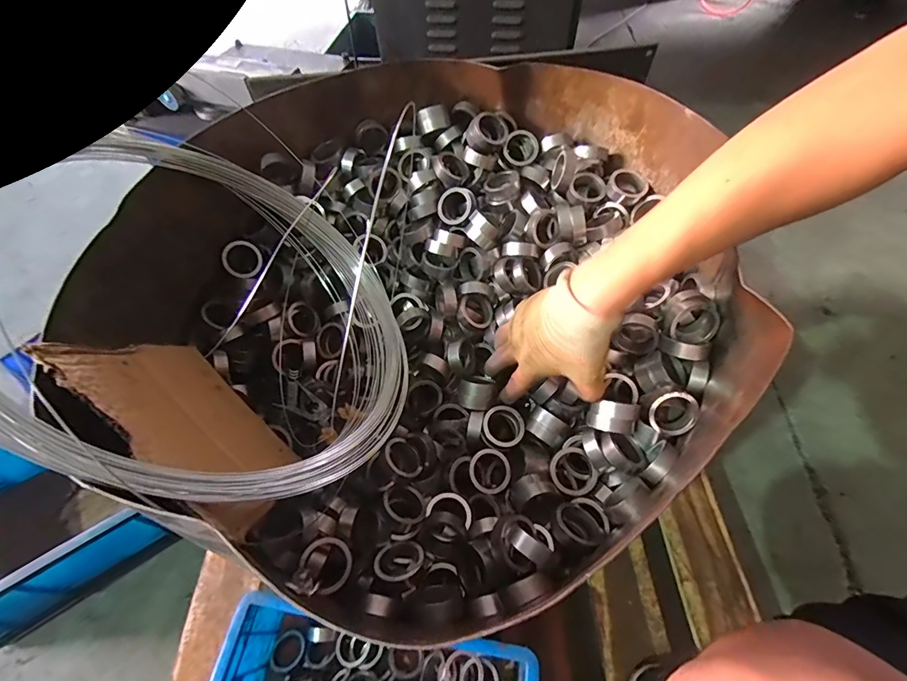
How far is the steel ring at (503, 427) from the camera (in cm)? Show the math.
Edges: (503, 405), (503, 449)
Actual size ≈ 4.8 cm
Apparent size = 449 - 405 = 44 px
Focal length ≈ 410 px
Distance from the camera = focal length × actual size / apparent size = 410 × 4.8 / 44 = 44.7 cm
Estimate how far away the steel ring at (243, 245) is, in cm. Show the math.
Edges: (220, 259), (263, 259)
Actual size ≈ 5.3 cm
Apparent size = 263 - 220 = 43 px
Distance from the camera = focal length × actual size / apparent size = 410 × 5.3 / 43 = 50.5 cm
